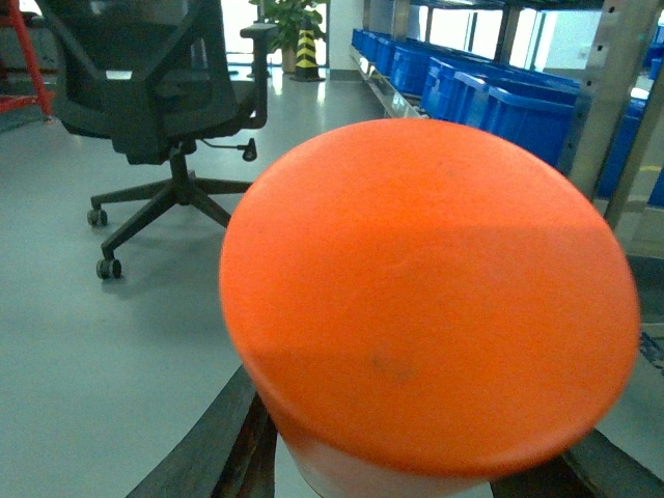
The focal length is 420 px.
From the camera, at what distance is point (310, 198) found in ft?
0.236

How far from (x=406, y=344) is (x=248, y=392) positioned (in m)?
0.031

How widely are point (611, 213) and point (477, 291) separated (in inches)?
31.18

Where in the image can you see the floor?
[94,372]

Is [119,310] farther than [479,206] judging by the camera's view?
Yes

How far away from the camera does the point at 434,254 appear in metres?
0.067

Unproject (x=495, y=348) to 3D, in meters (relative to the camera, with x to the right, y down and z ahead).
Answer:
(0.023, 0.013, 0.062)

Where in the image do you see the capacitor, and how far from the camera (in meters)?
[425, 289], 0.065 meters

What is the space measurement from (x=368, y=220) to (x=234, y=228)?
2.3 centimetres

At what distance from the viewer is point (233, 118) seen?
1.100 meters

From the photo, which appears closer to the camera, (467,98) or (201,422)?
(201,422)

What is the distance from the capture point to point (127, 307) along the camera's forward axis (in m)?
1.040

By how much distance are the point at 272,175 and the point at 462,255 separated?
36mm

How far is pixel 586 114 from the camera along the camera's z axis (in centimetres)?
66.8

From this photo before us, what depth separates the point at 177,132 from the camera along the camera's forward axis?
3.382 feet

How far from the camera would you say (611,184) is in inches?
32.79

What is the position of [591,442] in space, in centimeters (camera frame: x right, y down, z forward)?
(4.2, 3.1, 6.9)

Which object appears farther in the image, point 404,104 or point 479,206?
point 404,104

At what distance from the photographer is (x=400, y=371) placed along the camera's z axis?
0.062m
